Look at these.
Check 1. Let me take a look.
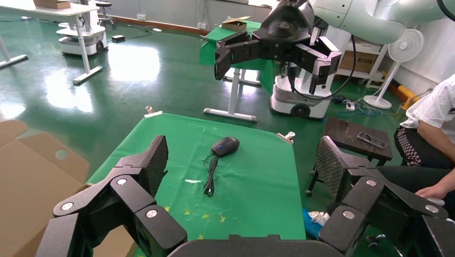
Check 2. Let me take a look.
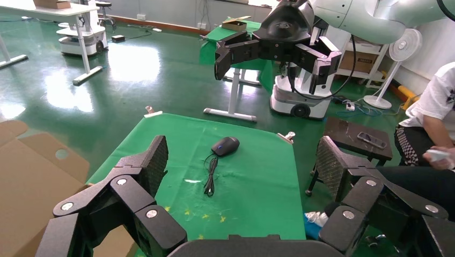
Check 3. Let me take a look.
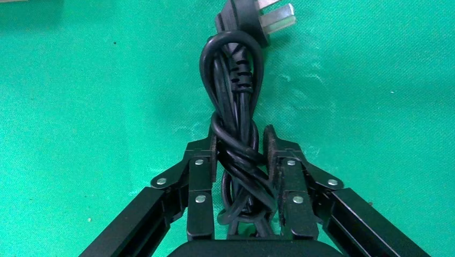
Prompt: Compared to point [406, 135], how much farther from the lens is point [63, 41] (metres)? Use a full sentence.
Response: The extra depth of point [63, 41] over point [406, 135] is 0.03 m.

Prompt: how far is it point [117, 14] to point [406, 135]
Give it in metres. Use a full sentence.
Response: The segment joining point [117, 14] and point [406, 135] has a length of 0.22 m.

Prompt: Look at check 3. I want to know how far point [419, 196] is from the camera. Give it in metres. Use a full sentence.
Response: Point [419, 196] is at a depth of 0.15 m.

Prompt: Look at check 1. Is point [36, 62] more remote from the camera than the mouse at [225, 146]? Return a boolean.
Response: True

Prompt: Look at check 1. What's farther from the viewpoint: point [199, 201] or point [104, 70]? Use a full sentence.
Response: When point [199, 201] and point [104, 70] are compared by camera distance, the farther is point [104, 70].

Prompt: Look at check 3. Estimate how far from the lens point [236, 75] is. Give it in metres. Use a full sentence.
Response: From the lens, point [236, 75] is about 0.14 m away.

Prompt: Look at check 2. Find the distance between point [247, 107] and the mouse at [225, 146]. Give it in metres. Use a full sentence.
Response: Measured in 3D, the distance from point [247, 107] to the mouse at [225, 146] is 1.75 m.

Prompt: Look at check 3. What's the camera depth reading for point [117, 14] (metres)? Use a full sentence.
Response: Point [117, 14] sits 0.17 m from the camera.

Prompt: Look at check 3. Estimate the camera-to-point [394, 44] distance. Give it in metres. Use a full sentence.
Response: From the lens, point [394, 44] is about 0.14 m away.

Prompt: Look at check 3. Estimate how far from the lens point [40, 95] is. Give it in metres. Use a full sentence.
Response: The camera is separated from point [40, 95] by 0.19 m.

